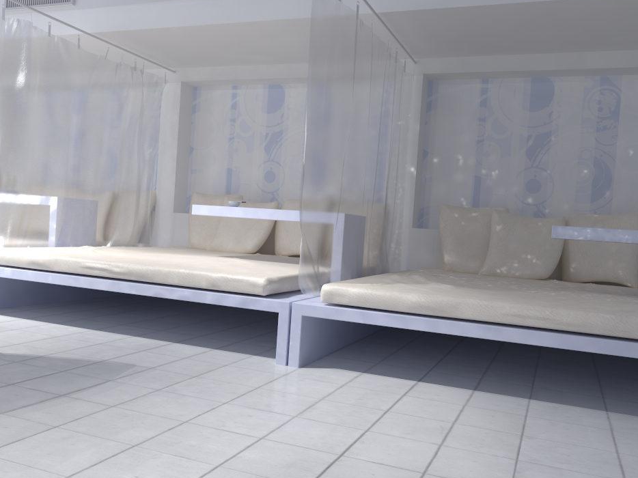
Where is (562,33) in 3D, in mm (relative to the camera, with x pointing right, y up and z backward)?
(1555, 1315, -3872)

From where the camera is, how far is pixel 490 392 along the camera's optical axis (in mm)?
2580

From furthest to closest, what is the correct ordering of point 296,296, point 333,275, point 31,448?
point 333,275
point 296,296
point 31,448

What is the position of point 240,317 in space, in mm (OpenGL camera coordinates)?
(-542, -542, -4157)

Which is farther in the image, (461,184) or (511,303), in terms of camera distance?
(461,184)

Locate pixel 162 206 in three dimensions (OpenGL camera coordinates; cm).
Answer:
(-142, 30, -553)

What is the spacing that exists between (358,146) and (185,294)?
51.4 inches

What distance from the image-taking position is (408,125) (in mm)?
4591

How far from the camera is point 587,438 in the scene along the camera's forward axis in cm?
205

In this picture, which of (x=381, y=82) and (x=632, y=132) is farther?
(x=632, y=132)

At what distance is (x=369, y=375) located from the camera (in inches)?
108

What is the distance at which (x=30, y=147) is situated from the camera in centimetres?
407

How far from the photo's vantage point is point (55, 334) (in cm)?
318

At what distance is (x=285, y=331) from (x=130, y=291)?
0.91m

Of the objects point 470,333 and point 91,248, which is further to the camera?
point 91,248

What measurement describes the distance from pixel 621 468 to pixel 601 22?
112 inches

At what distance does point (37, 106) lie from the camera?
4133 mm

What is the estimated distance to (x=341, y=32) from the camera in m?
3.23

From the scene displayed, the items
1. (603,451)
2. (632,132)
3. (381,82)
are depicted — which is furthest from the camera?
(632,132)

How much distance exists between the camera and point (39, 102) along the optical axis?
415 centimetres

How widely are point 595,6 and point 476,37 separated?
32.6 inches

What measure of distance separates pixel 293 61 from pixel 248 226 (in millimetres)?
1401

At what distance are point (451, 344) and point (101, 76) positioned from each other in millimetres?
3272
